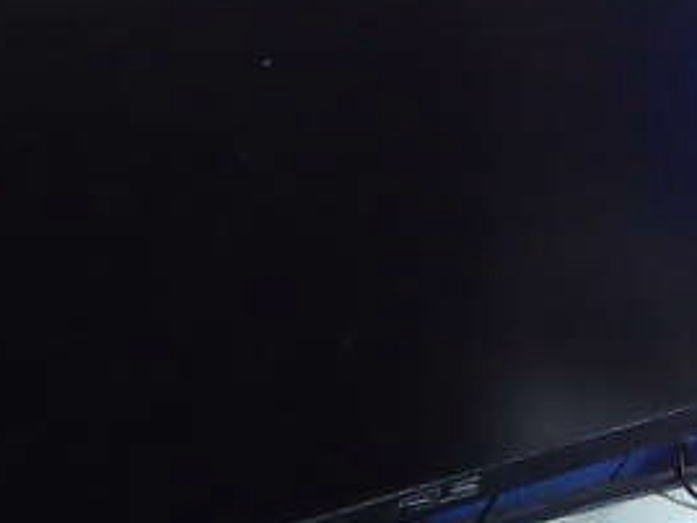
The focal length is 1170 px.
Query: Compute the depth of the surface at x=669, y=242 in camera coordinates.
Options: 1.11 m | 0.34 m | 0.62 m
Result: 0.34 m
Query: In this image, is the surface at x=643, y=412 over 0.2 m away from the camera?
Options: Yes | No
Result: Yes
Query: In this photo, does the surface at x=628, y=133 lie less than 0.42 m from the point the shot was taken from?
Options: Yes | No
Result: Yes
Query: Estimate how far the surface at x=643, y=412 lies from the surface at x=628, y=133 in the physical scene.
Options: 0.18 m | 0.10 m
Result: 0.10 m
